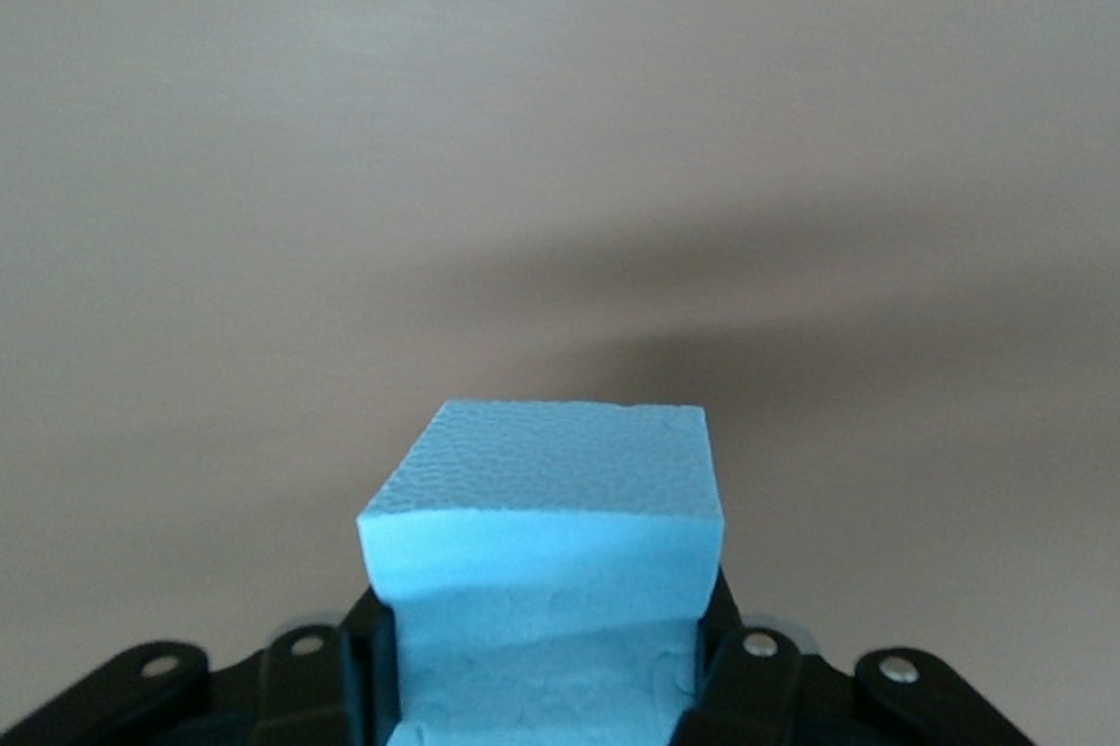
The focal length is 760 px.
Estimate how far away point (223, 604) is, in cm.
36.4
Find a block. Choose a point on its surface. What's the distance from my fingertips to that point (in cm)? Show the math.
Where the fingertips would meet: at (556, 574), depth ≈ 16.4 cm
Block: at (544, 538), depth ≈ 12.2 cm
Forward = object depth - fingertip depth = 12.2 - 16.4 = -4.2 cm
Right of the fingertips ≈ 0.1 cm
Down from the fingertips ≈ -2.2 cm
Total distance = √(forward² + right² + down²) = √((-4.2)² + 0.1² + (-2.2)²) = 4.7 cm
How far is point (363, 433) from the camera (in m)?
0.348
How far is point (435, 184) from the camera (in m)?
0.324
